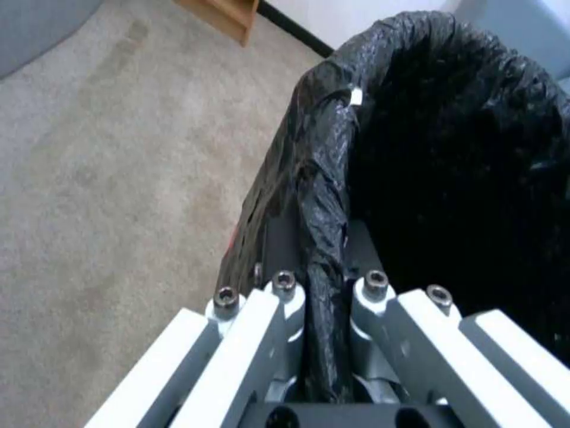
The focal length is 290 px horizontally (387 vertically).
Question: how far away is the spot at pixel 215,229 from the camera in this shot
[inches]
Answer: 23.5 in

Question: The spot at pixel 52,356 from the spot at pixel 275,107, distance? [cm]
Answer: 75.9 cm

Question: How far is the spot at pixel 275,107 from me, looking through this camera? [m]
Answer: 0.958 m

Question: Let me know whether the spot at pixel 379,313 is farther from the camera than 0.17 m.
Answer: no

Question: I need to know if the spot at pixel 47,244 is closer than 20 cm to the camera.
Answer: no

